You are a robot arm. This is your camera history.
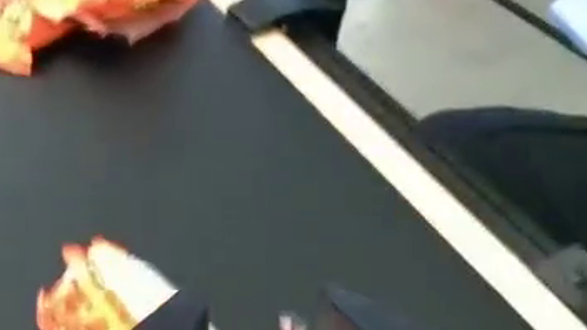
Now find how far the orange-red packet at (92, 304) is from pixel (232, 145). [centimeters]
approx. 9.5 cm
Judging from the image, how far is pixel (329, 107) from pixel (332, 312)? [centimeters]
approx. 15.7 cm
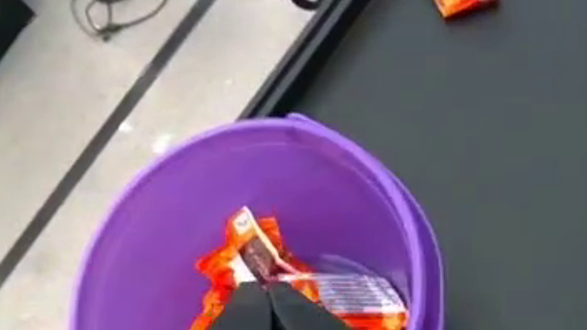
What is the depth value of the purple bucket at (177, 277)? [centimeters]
approx. 26.8 cm
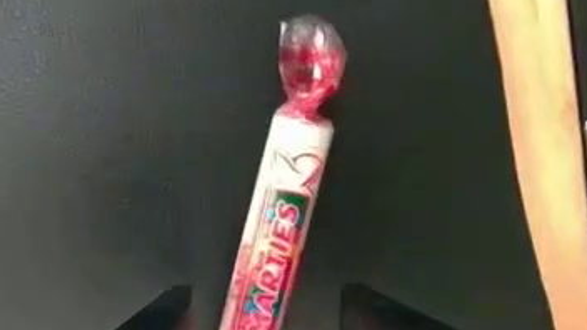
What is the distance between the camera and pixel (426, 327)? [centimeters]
approx. 8.4 cm
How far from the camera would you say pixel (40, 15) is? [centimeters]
approx. 10.3 cm
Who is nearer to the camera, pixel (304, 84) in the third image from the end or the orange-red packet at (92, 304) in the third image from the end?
the orange-red packet at (92, 304) in the third image from the end
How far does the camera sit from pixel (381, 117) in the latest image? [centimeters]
approx. 12.4 cm
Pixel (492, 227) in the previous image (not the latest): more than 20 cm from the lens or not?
yes
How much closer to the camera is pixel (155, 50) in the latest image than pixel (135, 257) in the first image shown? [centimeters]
6.5 cm
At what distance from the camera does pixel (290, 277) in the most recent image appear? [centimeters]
approx. 11.7 cm
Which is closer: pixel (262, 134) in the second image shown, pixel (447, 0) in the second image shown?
pixel (262, 134) in the second image shown
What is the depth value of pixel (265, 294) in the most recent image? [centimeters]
approx. 11.5 cm
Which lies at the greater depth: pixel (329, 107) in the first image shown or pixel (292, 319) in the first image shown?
pixel (329, 107) in the first image shown
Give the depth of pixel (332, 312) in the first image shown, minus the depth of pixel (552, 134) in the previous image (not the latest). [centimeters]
-21.5 cm
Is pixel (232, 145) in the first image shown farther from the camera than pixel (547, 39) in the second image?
no
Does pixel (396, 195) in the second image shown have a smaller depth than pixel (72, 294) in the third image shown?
no
